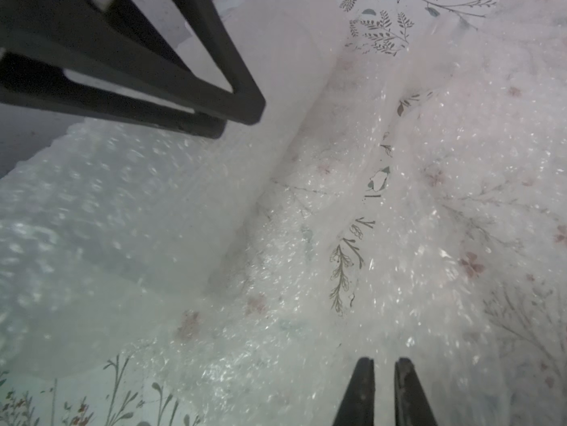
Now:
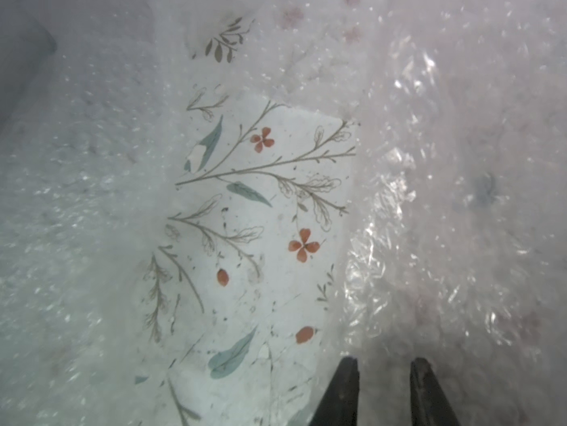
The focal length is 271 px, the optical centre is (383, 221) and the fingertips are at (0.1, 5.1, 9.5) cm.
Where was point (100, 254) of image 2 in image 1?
[306, 235]
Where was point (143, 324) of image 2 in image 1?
[327, 295]
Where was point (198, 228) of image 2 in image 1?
[374, 231]
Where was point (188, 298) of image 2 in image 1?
[366, 283]
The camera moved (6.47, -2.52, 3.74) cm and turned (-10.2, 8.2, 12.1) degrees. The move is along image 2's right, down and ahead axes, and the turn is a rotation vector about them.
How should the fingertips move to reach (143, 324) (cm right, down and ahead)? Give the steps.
Same point in image 1: (327, 295)
Lens distortion: small
Corrected for the turn = (327, 295) rotated by (10.2, -8.2, -12.1) degrees = (300, 261)
Disparity in x = 300 - 143 = 157 px
Pixels from centre = 300 - 383 = -83 px
Depth = (focal length * move right - pixels from centre * move ahead) / disparity = (271 * 6.47 - (-83) * 3.74) / 157 = (1753.37 - (-310.42)) / 157 = 2063.79 / 157 = 13.1 cm
Right of the camera: about -11.6 cm
Down from the camera: about 4.7 cm
Offset = (right, down, depth) - fingertips = (-11.6, 4.7, 13.1) - (0.1, 5.1, 9.5) = (-11.7, -0.4, 3.6) cm
Between the fingers? no
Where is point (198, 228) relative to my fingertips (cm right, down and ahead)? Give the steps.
Same point in image 1: (374, 231)
Lens distortion: small
Corrected for the turn = (374, 231) rotated by (10.2, -8.2, -12.1) degrees = (332, 188)
Disparity in x = 332 - 198 = 134 px
Pixels from centre = 332 - 383 = -51 px
Depth = (focal length * move right - pixels from centre * move ahead) / disparity = (271 * 6.47 - (-51) * 3.74) / 134 = (1753.37 - (-190.74)) / 134 = 1944.11 / 134 = 14.5 cm
Right of the camera = (x - centre x) * depth / focal length = (198 - 383) * 14.5 / 271 = -9.9 cm
Down from the camera = (y - centre y) * depth / focal length = (228 - 221) * 14.5 / 271 = 0.4 cm
Offset = (right, down, depth) - fingertips = (-9.9, 0.4, 14.5) - (0.1, 5.1, 9.5) = (-10.0, -4.7, 5.0) cm
Between the fingers? no
